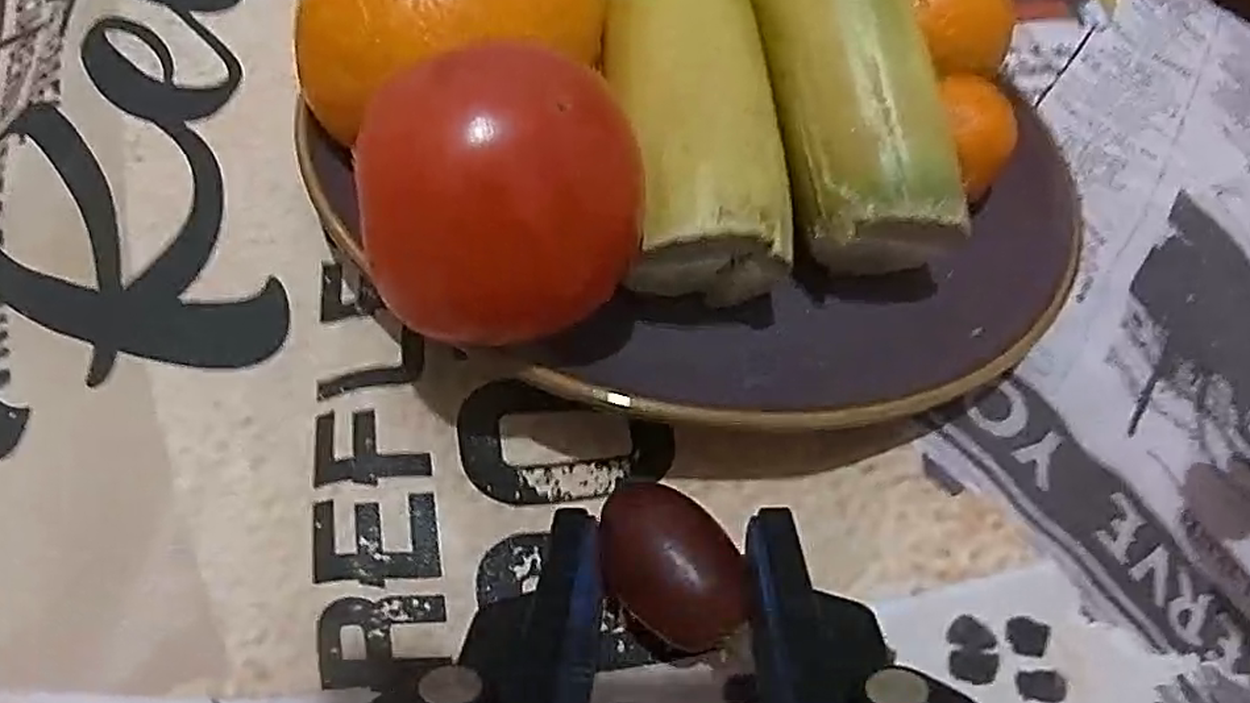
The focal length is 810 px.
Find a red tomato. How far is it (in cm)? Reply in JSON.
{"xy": [497, 159], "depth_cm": 11.0}
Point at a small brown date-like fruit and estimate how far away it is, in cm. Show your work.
Pixel: (665, 558)
Edges: (608, 498), (730, 632)
Size in pixels = sqrt((730 - 608)**2 + (632 - 498)**2) = 181 px
Real size ~ 3.1 cm
Distance = focal length * real size / size in pixels = 810 * 3.1 / 181 = 13.9 cm
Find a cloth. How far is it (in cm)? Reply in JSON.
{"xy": [7, 374], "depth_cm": 13.2}
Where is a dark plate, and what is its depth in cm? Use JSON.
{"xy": [834, 350], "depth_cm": 15.6}
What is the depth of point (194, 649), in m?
0.12
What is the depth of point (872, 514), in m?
0.15
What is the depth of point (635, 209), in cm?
12.8
